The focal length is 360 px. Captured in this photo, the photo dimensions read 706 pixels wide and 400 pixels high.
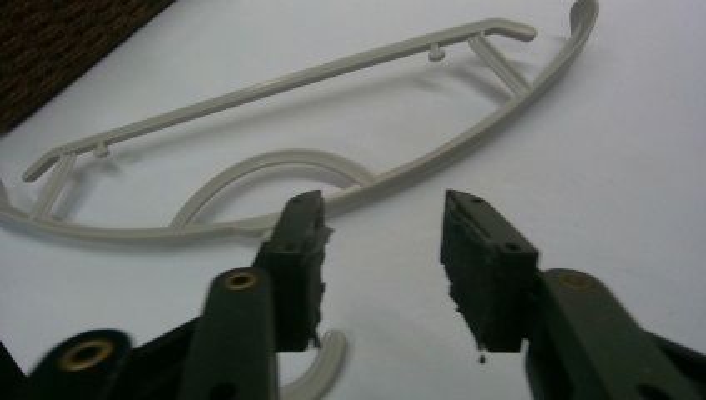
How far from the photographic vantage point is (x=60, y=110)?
1.004 feet

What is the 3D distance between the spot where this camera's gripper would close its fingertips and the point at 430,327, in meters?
0.073

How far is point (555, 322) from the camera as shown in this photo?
0.206 ft

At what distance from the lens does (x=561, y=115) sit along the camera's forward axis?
20.5 centimetres

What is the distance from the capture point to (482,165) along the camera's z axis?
0.648 feet

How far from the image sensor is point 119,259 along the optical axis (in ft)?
0.700

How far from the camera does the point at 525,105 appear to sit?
0.692 ft

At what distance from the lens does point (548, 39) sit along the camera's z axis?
0.238 meters

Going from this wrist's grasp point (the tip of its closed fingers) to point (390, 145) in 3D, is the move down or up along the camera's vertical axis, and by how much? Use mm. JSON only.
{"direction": "up", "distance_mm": 39}

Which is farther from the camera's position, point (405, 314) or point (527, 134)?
point (527, 134)

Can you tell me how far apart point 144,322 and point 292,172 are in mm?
113

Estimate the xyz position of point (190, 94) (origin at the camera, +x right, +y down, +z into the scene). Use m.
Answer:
(-0.127, -0.083, 0.283)

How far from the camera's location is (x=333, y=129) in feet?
0.766

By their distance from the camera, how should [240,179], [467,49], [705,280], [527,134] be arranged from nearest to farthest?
[705,280], [527,134], [240,179], [467,49]

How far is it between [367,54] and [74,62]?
0.263 m

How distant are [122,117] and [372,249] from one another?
23.6 centimetres

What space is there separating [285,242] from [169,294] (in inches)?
5.85

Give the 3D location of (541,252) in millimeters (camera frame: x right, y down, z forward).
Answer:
(88, 25, 167)

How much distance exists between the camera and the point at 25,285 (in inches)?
8.53

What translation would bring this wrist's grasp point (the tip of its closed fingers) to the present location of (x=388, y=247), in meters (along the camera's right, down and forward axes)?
(0.010, 0.018, 0.071)

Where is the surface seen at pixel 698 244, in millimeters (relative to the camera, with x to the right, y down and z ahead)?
(151, 19, 157)

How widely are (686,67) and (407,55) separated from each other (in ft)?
0.532

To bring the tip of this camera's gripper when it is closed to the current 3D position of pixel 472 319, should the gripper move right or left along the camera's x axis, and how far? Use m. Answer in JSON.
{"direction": "right", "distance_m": 0.019}

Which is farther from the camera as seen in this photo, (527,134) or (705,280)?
(527,134)

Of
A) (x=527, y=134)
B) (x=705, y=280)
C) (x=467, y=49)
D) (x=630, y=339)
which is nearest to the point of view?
(x=630, y=339)

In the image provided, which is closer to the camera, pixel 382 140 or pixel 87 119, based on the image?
pixel 382 140

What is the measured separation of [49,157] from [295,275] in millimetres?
275
